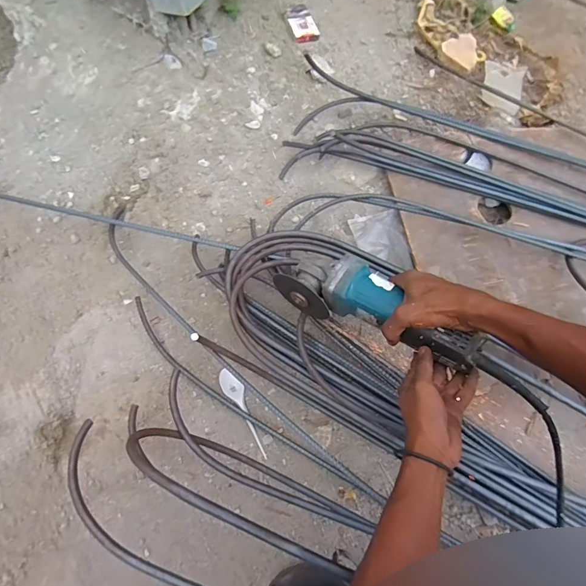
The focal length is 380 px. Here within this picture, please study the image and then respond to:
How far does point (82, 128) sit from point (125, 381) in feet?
1.74

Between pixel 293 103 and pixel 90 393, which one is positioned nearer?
pixel 90 393

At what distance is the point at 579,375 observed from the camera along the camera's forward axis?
13.26 inches

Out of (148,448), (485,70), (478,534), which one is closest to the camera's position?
(478,534)

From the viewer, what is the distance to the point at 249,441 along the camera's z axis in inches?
23.09

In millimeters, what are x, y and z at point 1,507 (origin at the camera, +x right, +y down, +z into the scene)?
(-435, 320, 566)

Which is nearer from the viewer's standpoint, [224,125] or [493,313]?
[493,313]

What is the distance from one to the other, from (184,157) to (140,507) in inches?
23.69

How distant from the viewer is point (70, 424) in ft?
2.00

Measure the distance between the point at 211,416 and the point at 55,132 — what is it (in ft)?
2.21

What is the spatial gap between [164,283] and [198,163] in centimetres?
24.1

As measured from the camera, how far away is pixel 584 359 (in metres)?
0.33

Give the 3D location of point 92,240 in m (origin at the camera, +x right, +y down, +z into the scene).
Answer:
(-0.369, -0.096, 0.704)

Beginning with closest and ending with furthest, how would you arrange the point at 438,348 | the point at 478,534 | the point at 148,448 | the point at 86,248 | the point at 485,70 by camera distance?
1. the point at 438,348
2. the point at 478,534
3. the point at 148,448
4. the point at 86,248
5. the point at 485,70

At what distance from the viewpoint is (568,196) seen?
2.263ft

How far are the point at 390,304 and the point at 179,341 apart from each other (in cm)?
36.4

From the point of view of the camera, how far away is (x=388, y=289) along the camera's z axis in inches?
19.13

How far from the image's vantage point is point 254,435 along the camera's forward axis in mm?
591

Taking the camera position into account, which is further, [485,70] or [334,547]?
[485,70]

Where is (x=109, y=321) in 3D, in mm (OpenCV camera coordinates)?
(-323, 51, 671)

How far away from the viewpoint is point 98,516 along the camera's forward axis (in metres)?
0.55

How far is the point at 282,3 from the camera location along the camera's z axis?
90.9cm

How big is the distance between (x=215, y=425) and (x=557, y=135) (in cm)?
84.4
